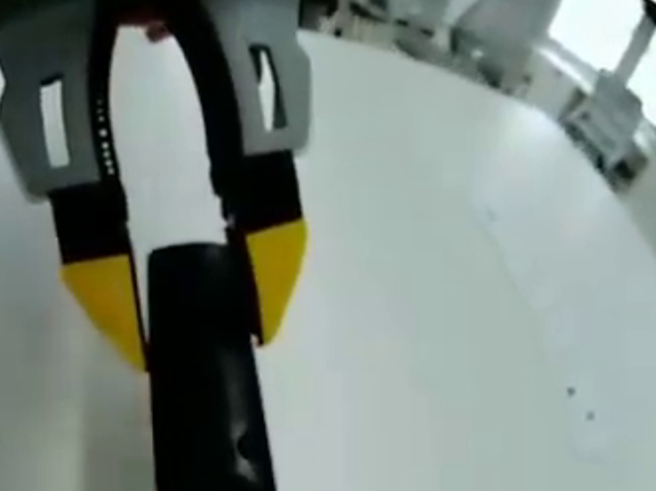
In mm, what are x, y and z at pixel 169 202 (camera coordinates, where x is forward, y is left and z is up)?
(303, 118, 35)

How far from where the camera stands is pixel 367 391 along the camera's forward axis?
25.2 centimetres

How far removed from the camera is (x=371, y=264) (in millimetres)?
328

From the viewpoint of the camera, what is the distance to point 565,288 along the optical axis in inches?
17.01

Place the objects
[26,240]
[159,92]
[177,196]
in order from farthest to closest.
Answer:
[159,92] → [177,196] → [26,240]

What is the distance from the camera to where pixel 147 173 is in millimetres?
319

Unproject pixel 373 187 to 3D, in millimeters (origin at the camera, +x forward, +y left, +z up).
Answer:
(404, -45, 57)

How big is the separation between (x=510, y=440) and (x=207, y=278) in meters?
0.252

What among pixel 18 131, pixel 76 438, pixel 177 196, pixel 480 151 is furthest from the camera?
pixel 480 151

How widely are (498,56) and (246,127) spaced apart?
2.234 m

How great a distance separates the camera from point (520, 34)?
246.5 centimetres

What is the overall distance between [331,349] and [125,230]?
0.176 meters

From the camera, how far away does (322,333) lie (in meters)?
0.268

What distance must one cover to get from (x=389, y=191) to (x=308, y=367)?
0.217 m

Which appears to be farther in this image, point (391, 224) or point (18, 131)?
point (391, 224)

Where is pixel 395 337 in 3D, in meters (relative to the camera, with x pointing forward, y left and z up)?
(0.288, -0.049, -0.062)

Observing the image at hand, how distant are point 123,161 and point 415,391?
0.290 m

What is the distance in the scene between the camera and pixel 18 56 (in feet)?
0.274

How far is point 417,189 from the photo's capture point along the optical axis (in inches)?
16.92

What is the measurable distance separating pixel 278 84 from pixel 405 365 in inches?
8.34

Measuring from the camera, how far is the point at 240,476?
0.339 feet

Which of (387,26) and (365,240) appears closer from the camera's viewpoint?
(365,240)

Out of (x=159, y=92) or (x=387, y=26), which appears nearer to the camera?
(x=159, y=92)
